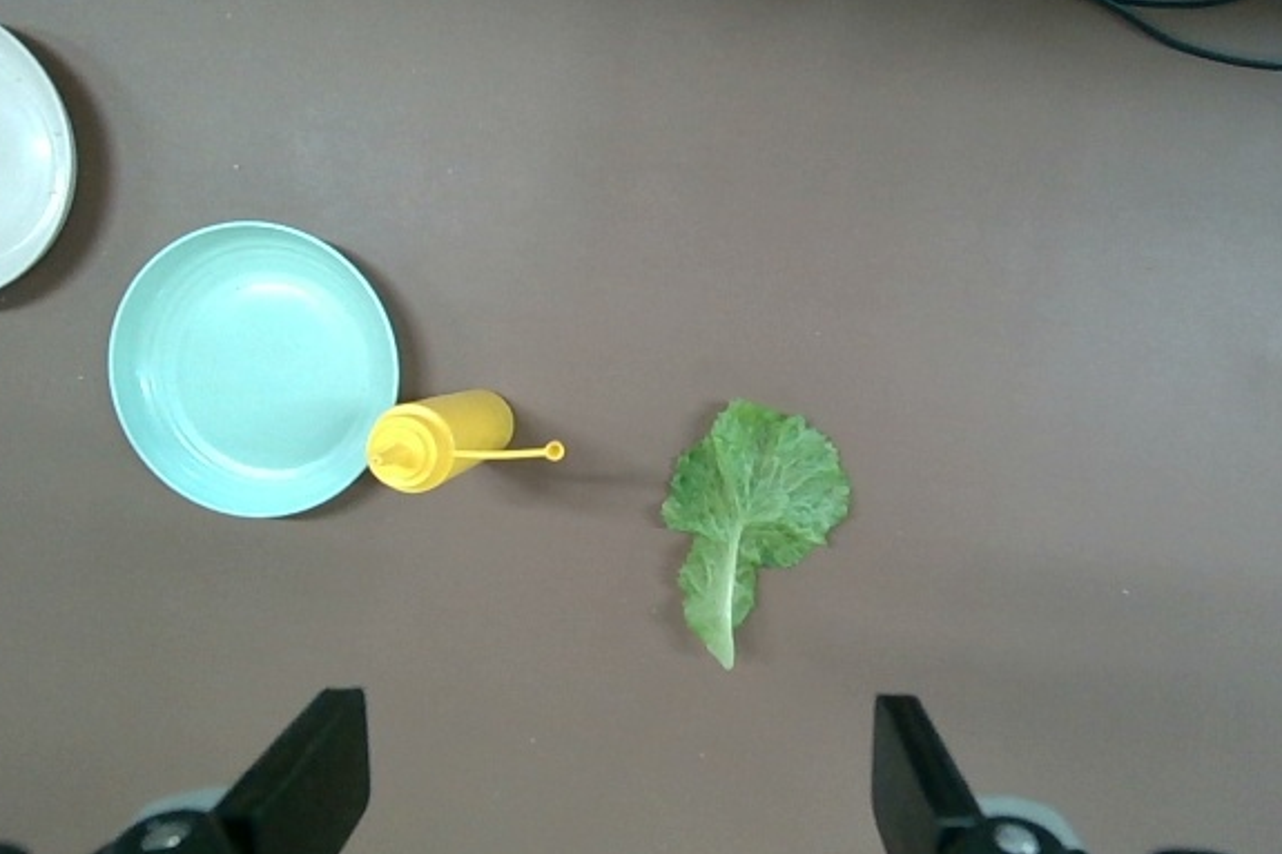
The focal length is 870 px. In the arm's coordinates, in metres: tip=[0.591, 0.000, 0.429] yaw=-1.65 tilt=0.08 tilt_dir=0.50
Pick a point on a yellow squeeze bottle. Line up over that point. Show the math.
Yellow squeeze bottle: at (424, 442)
Spot straight below the gripper: (690, 454)
Offset right in the picture ≈ -0.133 m
Offset up in the picture ≈ 0.024 m
Picture right, in the arm's axes = (cos(yaw), sin(yaw)) = (cos(-1.65), sin(-1.65)) = (-0.079, -0.997)
Picture up, in the arm's axes = (-sin(yaw), cos(yaw)) = (0.997, -0.079)
Move = offset right × picture right + offset up × picture up = -0.133 × (-0.079, -0.997) + 0.024 × (0.997, -0.079) = (0.034, 0.131) m
Target = tip + move = (0.591, 0.000) + (0.034, 0.131) = (0.625, 0.131) m
Distance to move = √(0.034² + 0.131²) = 0.135 m
Lined up to begin with (within 0.02 m)? 0.135 ≥ 0.02, so no
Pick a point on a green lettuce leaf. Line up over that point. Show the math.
Green lettuce leaf: at (761, 487)
Spot straight below the gripper: (690, 454)
Offset right in the picture ≈ 0.047 m
Offset up in the picture ≈ -0.021 m
Picture right, in the arm's axes = (cos(yaw), sin(yaw)) = (cos(-1.65), sin(-1.65)) = (-0.079, -0.997)
Picture up, in the arm's axes = (-sin(yaw), cos(yaw)) = (0.997, -0.079)
Move = offset right × picture right + offset up × picture up = 0.047 × (-0.079, -0.997) + (-0.021) × (0.997, -0.079) = (-0.025, -0.045) m
Target = tip + move = (0.591, 0.000) + (-0.025, -0.045) = (0.566, -0.045) m
Distance to move = √((-0.025)² + (-0.045)²) = 0.051 m
Lined up to begin with (within 0.02 m)? 0.051 ≥ 0.02, so no
